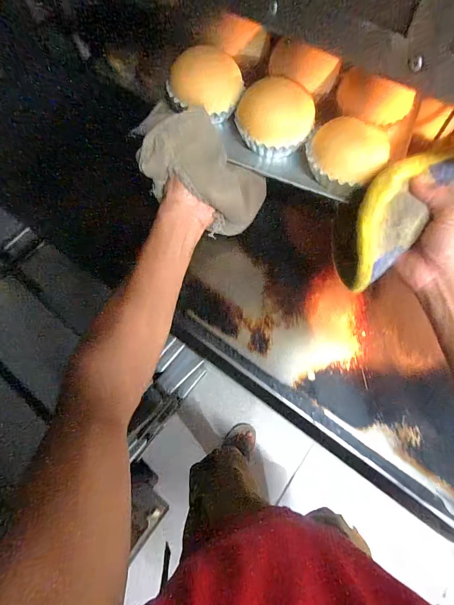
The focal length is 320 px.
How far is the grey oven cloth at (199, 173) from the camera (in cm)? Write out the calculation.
Endpoints: (146, 116), (246, 228)
Physical span ≈ 18.7 cm
Apparent span = √((246 − 146)² + (228 − 116)²) = 150 px
Depth = focal length × physical span ÷ apparent span = 320 × 18.7 ÷ 150 = 39.9 cm
